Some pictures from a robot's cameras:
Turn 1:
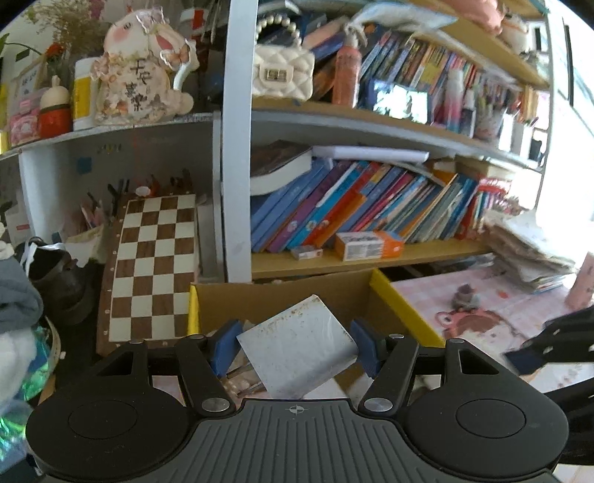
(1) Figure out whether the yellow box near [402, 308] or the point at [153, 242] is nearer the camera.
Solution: yellow box near [402, 308]
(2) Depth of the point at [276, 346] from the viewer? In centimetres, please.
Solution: 12.6
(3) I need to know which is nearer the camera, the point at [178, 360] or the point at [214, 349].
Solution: point at [178, 360]
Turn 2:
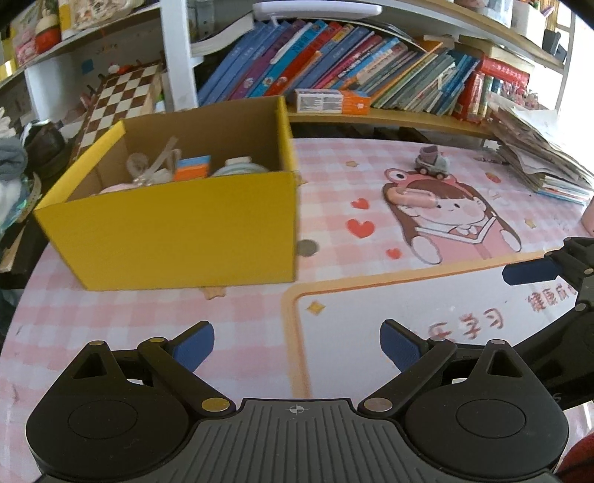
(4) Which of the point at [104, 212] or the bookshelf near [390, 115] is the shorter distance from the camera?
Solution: point at [104, 212]
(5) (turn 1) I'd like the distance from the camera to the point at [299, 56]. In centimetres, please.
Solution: 33.9
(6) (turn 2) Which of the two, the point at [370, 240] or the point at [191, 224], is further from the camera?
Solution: point at [370, 240]
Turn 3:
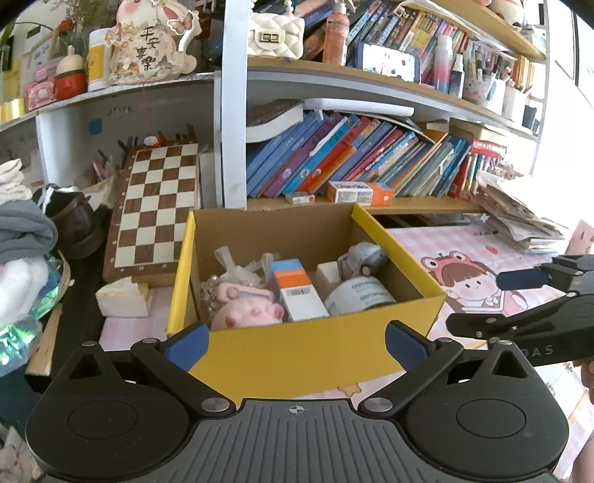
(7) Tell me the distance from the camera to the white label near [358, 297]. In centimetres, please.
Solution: 27.6
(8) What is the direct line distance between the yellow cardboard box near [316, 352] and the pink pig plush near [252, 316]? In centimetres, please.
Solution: 6.1
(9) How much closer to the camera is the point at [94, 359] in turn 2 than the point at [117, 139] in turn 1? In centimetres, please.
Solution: 45.9
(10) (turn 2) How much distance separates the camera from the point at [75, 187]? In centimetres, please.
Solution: 21.7
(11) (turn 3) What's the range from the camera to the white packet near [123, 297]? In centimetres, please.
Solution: 30.9
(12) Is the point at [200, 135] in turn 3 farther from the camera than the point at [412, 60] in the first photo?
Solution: yep
